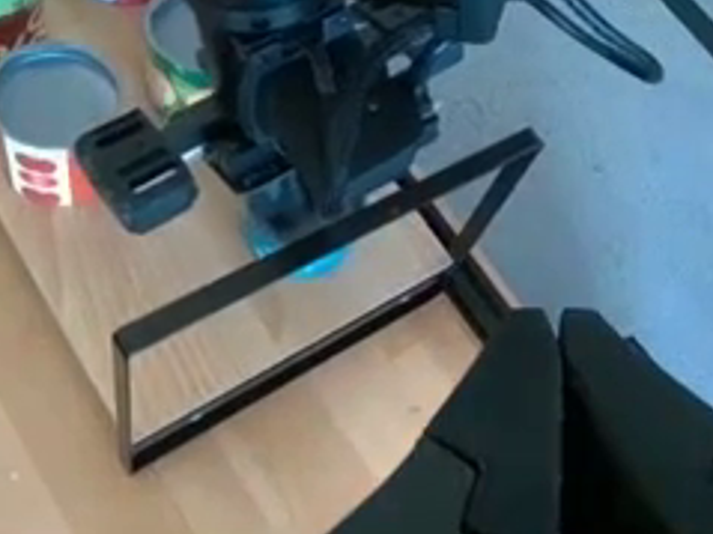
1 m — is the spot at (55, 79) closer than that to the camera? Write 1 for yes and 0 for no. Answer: 1
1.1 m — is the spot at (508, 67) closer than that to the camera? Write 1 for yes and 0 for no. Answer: 0
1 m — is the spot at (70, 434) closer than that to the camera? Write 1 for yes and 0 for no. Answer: 1
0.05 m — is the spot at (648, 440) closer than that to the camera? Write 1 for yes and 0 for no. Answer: 0
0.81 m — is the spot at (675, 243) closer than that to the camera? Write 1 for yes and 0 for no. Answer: 0
